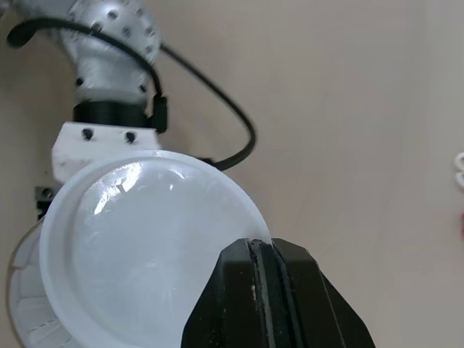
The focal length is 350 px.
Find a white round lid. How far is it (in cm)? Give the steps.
Location: (137, 229)
Edge pixels: (77, 339), (202, 162)
Apparent size = sqrt((202 - 77)^2 + (339 - 162)^2) = 217 px
True size ≈ 6.5 cm
Distance = focal length * true size / apparent size = 350 * 6.5 / 217 = 10.5 cm
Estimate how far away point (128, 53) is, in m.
0.22
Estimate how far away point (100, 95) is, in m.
0.22
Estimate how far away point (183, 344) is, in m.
0.06
